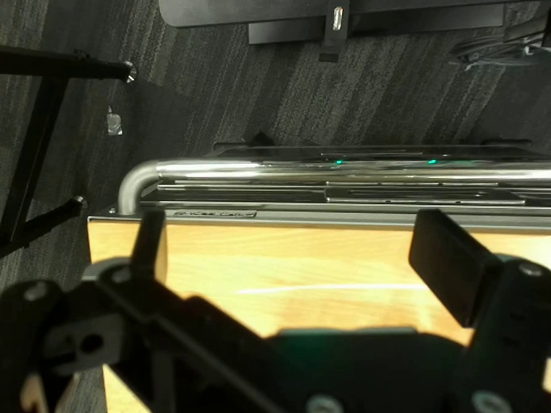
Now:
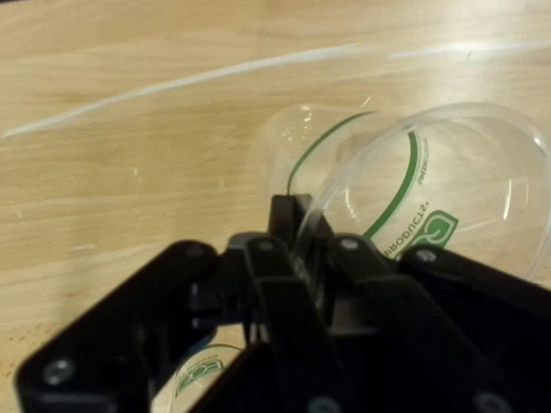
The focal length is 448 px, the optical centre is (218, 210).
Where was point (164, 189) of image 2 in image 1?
hidden
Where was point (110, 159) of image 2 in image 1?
hidden
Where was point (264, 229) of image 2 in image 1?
hidden
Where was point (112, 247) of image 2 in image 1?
hidden
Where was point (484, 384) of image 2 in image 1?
on the gripper
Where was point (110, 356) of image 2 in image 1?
on the gripper
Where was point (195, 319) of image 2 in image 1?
on the gripper
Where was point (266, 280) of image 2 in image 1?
on the gripper
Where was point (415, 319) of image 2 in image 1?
on the gripper
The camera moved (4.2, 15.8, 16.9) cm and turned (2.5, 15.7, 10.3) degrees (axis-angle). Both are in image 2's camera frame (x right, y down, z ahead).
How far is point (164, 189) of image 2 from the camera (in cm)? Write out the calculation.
In image 1: hidden, so can't triangulate
Depth ≈ 29.1 cm
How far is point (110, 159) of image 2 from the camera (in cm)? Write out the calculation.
In image 1: hidden, so can't triangulate
Depth ≈ 28.5 cm
